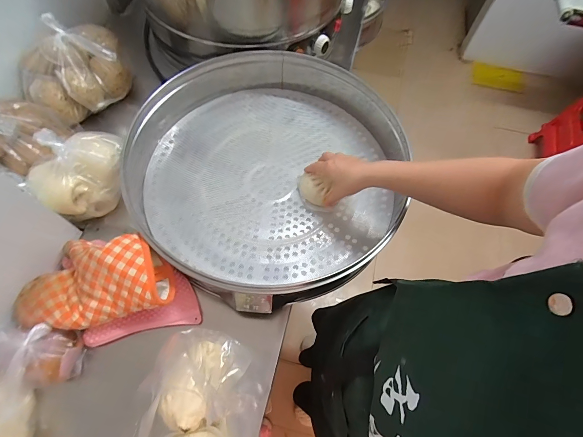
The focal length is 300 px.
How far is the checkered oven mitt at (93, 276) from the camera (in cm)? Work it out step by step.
Edge pixels: (13, 311), (172, 268)
True span ~ 25.2 cm
Span in the image = sqrt((172 - 13)**2 + (311 - 268)**2) = 165 px
Distance from the camera = focal length * true span / span in the image = 300 * 25.2 / 165 = 45.8 cm
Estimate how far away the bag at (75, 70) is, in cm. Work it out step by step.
Edge pixels: (18, 75), (131, 75)
True span ~ 23.5 cm
Span in the image = 131 - 18 = 113 px
Distance from the camera = focal length * true span / span in the image = 300 * 23.5 / 113 = 62.4 cm
